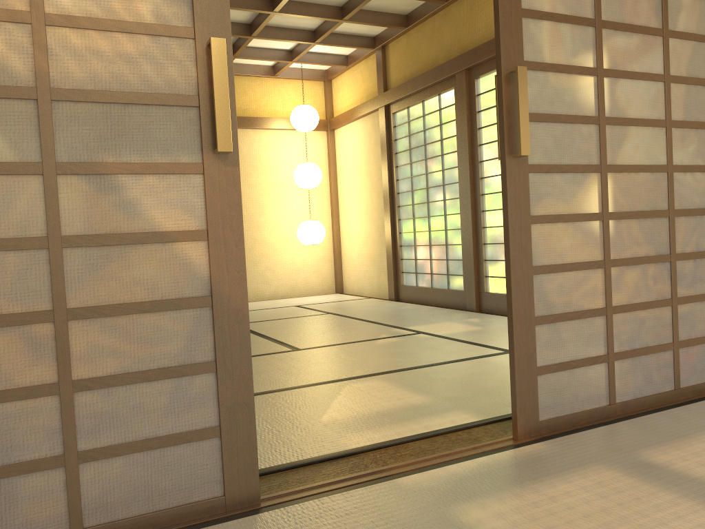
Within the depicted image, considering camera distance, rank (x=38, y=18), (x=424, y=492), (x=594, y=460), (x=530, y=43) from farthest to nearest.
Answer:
1. (x=530, y=43)
2. (x=594, y=460)
3. (x=424, y=492)
4. (x=38, y=18)

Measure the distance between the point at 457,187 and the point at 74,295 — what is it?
479 centimetres

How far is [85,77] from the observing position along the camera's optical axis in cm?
153

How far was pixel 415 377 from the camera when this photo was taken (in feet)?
10.4

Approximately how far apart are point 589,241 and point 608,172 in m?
0.28

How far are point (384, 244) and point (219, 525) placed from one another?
19.0 feet

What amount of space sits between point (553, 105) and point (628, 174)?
0.45 metres

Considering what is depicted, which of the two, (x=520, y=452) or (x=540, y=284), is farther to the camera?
(x=540, y=284)

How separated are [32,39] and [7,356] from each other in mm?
765

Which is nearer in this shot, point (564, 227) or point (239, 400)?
point (239, 400)

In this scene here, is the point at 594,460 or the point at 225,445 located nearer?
the point at 225,445

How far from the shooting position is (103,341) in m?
1.55

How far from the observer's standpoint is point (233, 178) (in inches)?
66.3

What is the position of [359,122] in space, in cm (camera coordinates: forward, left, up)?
(762, -9, 178)

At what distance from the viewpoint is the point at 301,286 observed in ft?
27.0

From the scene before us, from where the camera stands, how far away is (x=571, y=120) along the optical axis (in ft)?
7.32

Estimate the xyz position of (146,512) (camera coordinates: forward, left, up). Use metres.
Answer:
(1.60, 0.54, -0.65)

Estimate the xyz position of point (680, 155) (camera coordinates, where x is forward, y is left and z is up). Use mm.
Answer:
(2503, -1345, 447)

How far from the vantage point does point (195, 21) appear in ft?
5.36

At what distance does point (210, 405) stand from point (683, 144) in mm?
2128

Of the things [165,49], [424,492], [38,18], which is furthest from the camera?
[424,492]

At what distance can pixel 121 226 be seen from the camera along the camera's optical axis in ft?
5.15

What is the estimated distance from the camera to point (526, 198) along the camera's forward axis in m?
2.14
